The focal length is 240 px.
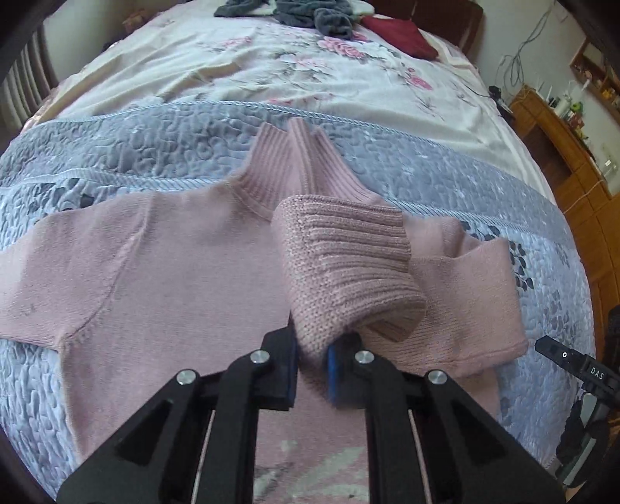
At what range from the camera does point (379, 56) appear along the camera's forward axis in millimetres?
514

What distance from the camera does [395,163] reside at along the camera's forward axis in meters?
0.32

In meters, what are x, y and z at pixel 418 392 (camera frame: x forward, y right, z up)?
(0.064, 0.036, -0.046)

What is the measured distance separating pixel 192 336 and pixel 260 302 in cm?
6.6

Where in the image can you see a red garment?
(403, 33)

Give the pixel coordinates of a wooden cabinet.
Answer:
[573,163]

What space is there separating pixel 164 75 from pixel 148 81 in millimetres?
36

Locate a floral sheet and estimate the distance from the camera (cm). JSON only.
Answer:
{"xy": [271, 78], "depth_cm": 36.7}

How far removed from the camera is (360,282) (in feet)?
0.35

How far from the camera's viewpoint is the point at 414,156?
0.34m

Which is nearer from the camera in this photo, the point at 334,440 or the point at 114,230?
the point at 334,440

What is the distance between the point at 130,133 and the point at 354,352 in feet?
1.16

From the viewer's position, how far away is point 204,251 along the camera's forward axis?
8.05 inches

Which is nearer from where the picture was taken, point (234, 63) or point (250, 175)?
point (250, 175)

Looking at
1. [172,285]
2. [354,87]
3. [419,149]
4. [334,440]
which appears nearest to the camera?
[334,440]

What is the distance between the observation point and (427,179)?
31.5 centimetres

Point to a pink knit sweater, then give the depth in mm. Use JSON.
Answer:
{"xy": [174, 271], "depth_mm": 188}

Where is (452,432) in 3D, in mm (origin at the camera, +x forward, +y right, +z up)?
(42, 38, -47)

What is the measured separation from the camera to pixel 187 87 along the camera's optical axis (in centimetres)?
29.6

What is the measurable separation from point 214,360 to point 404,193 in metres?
0.30

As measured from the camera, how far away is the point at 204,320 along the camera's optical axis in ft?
0.58

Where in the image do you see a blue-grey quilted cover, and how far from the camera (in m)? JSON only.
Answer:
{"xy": [445, 174], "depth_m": 0.325}
